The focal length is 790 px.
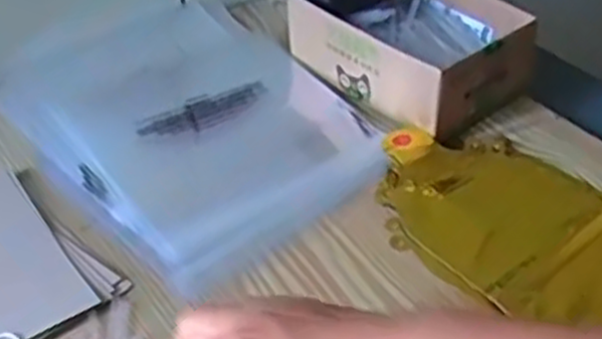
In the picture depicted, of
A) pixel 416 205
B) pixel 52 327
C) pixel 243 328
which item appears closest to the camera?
pixel 243 328

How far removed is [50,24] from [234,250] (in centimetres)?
33.5

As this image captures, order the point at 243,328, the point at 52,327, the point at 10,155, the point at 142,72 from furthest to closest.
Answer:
the point at 142,72 → the point at 10,155 → the point at 52,327 → the point at 243,328

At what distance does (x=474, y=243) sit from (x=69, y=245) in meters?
0.28

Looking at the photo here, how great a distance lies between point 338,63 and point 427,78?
10.8 centimetres

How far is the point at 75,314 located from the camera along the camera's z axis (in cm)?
51.1

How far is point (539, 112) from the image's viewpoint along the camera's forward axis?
0.67 m

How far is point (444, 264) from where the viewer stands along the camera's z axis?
53.8 cm

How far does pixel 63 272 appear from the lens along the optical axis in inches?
21.51

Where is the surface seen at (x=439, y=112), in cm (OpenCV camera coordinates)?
(10.9, -4.5, 61.9)

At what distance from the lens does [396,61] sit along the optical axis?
620mm

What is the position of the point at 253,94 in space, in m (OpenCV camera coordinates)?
(-0.040, -0.064, 0.699)

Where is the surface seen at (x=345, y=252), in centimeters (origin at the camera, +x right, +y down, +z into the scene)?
(3.1, 5.9, 55.5)

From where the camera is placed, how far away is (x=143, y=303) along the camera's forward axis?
0.52 meters

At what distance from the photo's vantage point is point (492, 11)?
2.249 ft

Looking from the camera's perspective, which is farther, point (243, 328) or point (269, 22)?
point (269, 22)

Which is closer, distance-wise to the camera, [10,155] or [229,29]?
[10,155]

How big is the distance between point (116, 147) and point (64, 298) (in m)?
0.16

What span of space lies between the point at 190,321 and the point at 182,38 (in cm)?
42.9

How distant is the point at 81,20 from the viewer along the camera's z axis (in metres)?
0.77

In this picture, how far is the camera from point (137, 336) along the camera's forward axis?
50.2cm

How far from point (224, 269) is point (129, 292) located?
6.4 centimetres

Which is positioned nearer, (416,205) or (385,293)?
(385,293)
